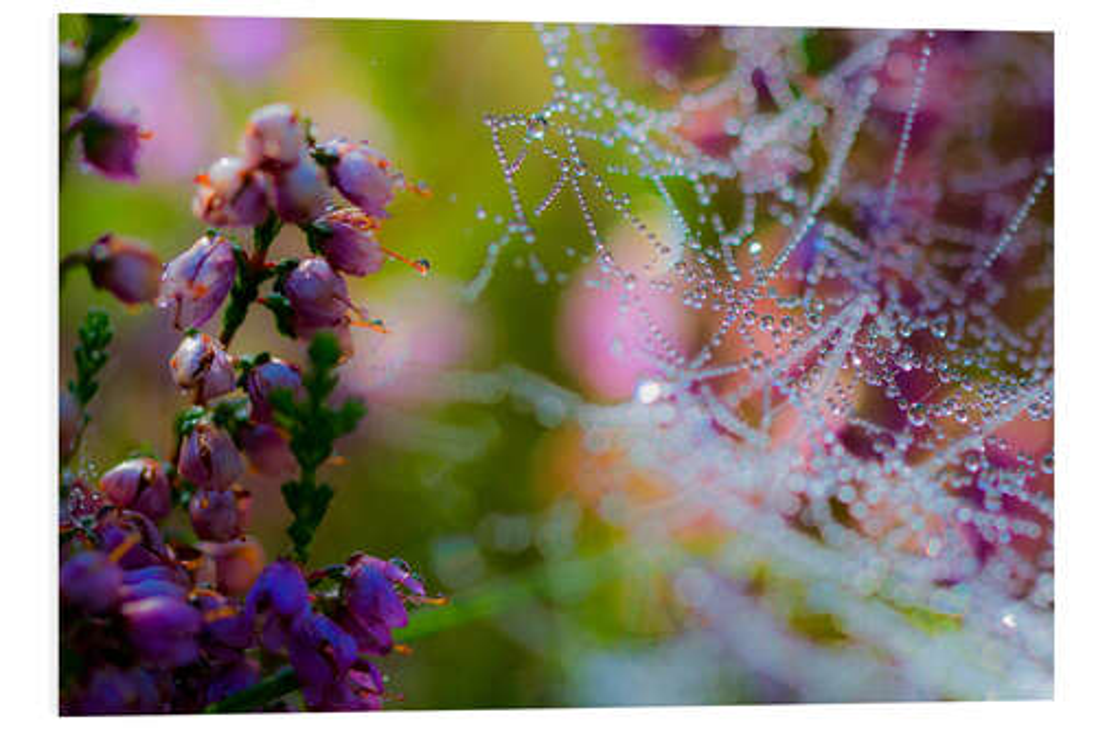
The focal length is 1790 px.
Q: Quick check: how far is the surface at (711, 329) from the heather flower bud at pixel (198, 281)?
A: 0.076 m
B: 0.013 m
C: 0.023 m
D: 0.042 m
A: D
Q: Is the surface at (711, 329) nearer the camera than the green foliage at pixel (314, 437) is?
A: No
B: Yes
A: A
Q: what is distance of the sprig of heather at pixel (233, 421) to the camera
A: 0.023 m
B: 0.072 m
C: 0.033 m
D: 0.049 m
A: B
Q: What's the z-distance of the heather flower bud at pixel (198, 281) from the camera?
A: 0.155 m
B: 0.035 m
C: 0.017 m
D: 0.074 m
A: D
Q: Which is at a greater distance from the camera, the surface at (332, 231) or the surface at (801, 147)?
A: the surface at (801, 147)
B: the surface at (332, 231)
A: A
